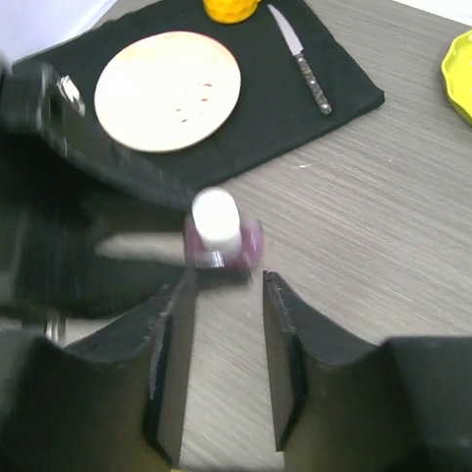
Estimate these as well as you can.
Query: How far am I from the bottle, measured at the fingertips? Tell me briefly.
Result: Roughly 1.0 inches.
Query: How far forward is the white cap, measured from the fingertips along where the gripper points? Tell me briefly.
Result: 0.4 inches in the pointing direction.
